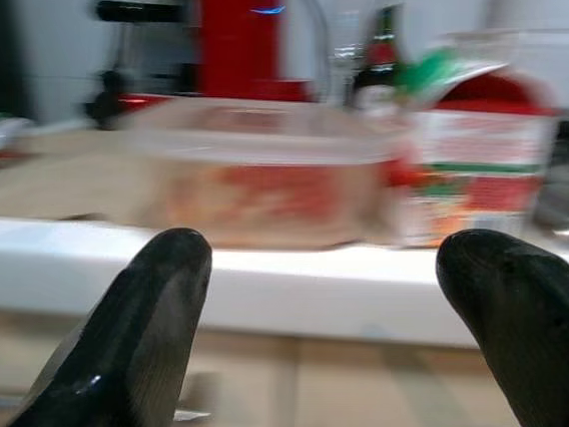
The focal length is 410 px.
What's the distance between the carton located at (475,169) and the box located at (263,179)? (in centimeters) The distance is about 10.2cm.
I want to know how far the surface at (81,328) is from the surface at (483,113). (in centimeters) Straight line: 18.4cm.
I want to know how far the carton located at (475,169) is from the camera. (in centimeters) 19.4cm or so.
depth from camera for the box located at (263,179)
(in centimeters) Depth: 19.4cm.
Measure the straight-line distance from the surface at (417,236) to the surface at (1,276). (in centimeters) That's roughly 21.3cm.
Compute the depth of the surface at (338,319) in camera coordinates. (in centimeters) About 19.6cm from the camera.
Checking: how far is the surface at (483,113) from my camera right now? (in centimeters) About 18.4cm from the camera.
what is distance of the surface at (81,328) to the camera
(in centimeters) I'd estimate 6.2cm.
